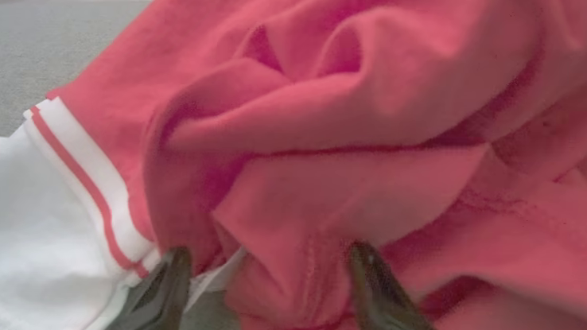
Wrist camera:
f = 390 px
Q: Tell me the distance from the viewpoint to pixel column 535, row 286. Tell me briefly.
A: Pixel column 535, row 286 lies at roughly 84mm from the camera.
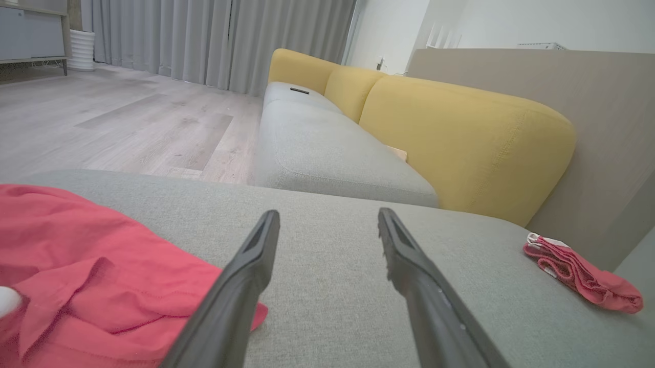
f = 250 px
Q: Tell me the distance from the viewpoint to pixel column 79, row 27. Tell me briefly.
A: Pixel column 79, row 27 lies at roughly 2278mm from the camera.
